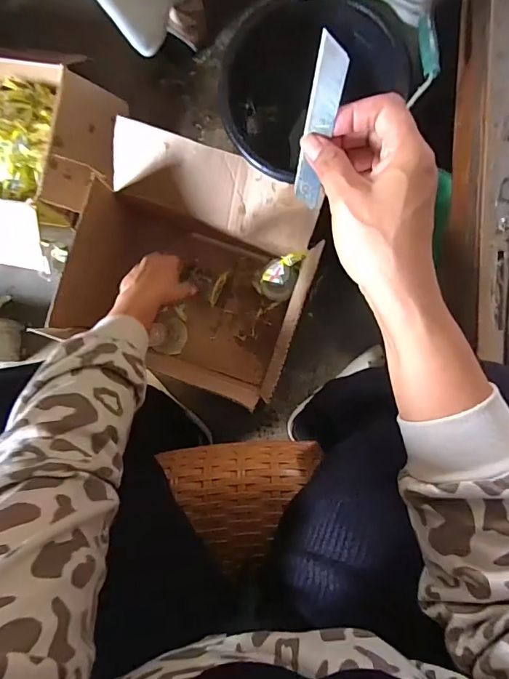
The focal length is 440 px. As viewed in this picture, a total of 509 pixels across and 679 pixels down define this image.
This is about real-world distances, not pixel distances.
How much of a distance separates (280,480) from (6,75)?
0.862 metres

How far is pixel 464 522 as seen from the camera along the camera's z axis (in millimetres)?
275

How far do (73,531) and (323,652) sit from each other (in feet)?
0.564

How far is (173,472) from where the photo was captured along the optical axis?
0.515 m

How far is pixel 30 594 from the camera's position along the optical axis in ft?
0.713

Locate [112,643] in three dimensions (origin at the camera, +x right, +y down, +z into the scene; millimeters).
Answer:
(-193, 412, 602)

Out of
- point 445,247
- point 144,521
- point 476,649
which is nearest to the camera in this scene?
point 476,649

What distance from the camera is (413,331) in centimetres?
26.1

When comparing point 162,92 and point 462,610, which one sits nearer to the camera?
point 462,610

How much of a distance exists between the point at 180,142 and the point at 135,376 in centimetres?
40.2

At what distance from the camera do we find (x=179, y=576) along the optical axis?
663 millimetres

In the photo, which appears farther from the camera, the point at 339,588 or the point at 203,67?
the point at 203,67

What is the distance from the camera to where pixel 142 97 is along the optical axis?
35.47 inches

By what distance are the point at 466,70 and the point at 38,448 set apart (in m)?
0.676

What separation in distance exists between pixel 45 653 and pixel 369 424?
0.303 metres

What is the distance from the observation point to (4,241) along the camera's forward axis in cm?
94.7

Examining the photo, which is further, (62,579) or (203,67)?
(203,67)

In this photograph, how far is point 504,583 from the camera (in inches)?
10.29

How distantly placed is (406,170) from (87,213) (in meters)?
0.506

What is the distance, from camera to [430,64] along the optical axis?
1.888 feet

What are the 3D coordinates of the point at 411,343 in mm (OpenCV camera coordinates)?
(94, 2, 265)

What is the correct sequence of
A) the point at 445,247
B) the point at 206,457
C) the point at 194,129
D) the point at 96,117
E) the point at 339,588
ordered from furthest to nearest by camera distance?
the point at 194,129 > the point at 96,117 > the point at 445,247 > the point at 206,457 > the point at 339,588

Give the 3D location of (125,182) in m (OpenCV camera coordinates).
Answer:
(-0.203, -0.248, 0.700)
